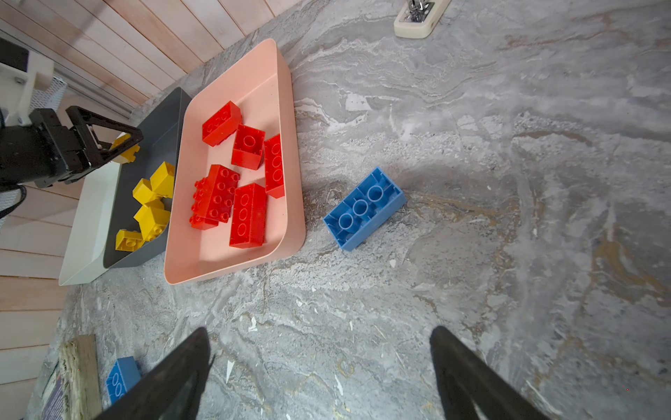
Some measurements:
Query: Compared with the pink tray at pixel [255, 83], is the blue lego at pixel [376, 198] on the right or the left in the picture?
1) right 2) left
Result: 1) right
Query: Versus the blue lego at pixel [376, 198], is the yellow lego at pixel [161, 178] further right or further left in the image?
1) left 2) right
Result: 1) left
Query: Is the blue lego at pixel [376, 198] narrow enough to fit between the fingers when they open to 5cm?
1) No 2) Yes
Result: 2) Yes
Query: The yellow lego at pixel [161, 178] stays put; to reach it, must the blue lego at pixel [376, 198] move farther from the camera or closer to it?
1) closer 2) farther
Result: 2) farther
Query: The pink tray at pixel [255, 83] doesn't move, so does the blue lego at pixel [376, 198] have to travel farther from the camera or closer to the camera to get to it?
1) closer 2) farther
Result: 2) farther
Query: Up or down: where is the pink tray at pixel [255, 83] in the image relative to the yellow lego at pixel [161, 178]?
1) down 2) up
Result: 2) up
Query: To bring the blue lego at pixel [376, 198] over to the pink tray at pixel [255, 83], does the robot need to move it down or up in the image?
1) up 2) down
Result: 1) up
